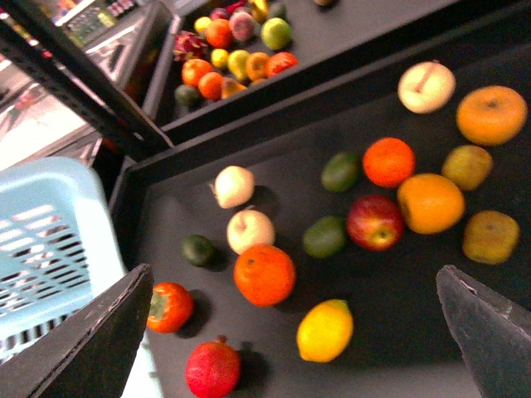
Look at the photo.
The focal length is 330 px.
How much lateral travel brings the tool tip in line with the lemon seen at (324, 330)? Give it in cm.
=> right by 6.9 cm
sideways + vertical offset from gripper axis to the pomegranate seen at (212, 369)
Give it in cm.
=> left by 8.2 cm / down by 36.2 cm
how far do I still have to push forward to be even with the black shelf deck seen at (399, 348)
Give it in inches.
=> 7.8 in
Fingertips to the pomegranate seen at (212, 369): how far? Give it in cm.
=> 42.3 cm
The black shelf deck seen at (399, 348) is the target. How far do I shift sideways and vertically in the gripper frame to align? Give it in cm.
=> right by 16.6 cm / down by 30.7 cm
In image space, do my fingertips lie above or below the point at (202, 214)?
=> below
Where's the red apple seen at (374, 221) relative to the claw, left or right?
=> right
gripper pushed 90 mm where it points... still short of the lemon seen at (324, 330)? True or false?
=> true
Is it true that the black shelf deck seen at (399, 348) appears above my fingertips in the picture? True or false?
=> false
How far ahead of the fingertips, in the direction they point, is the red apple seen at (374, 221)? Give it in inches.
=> 12.4 in
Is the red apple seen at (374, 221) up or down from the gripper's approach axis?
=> down
